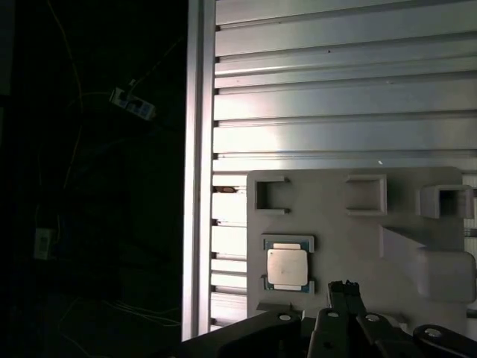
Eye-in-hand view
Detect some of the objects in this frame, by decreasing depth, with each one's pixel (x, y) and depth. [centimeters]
- white power strip: [135, 105]; 125.0 cm
- gray plastic tray: [345, 211]; 30.3 cm

